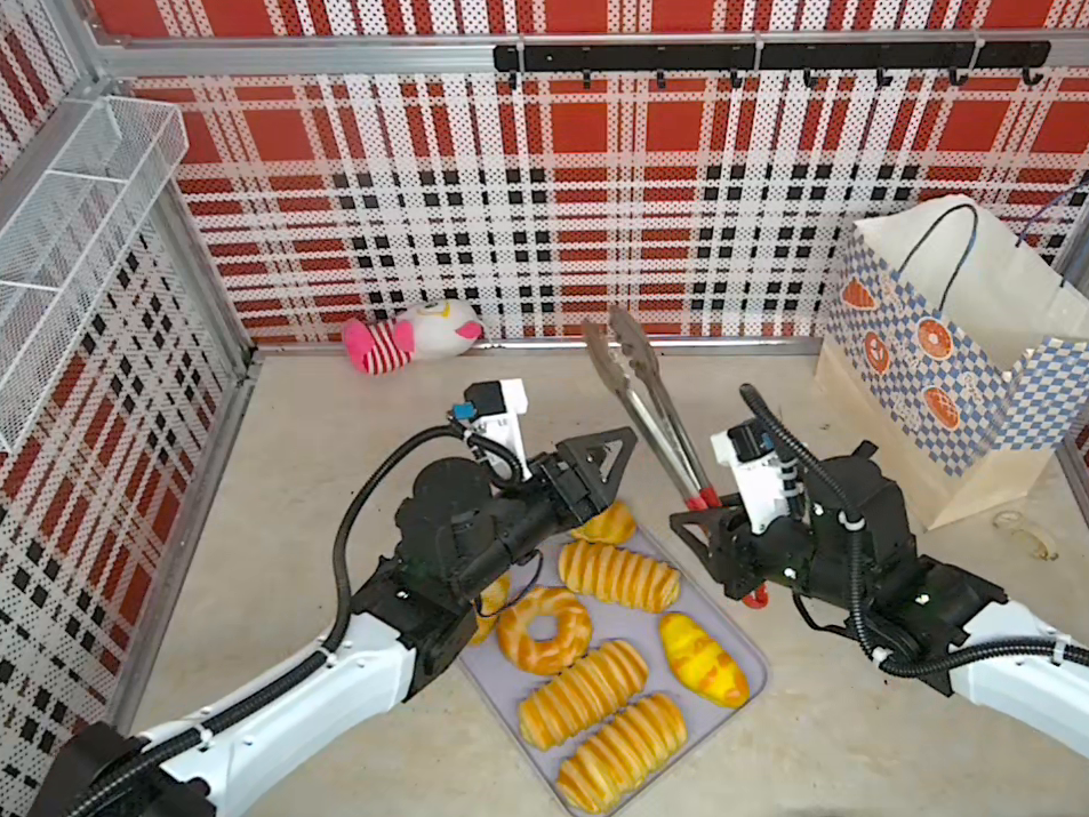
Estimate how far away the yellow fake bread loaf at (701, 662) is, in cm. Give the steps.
Real size ≈ 12.7 cm
Opposite edges: (658, 619), (744, 705)
Apparent size = √((744 - 658)² + (705 - 619)²) = 122 px
Focal length ≈ 840 px
Depth = focal length · real size / apparent size = 840 · 12.7 / 122 = 87.4 cm
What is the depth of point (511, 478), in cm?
68.9
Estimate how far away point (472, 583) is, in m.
0.656
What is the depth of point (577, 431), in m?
1.147
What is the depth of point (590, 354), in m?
0.767
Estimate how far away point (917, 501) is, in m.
0.988
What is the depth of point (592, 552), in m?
0.972
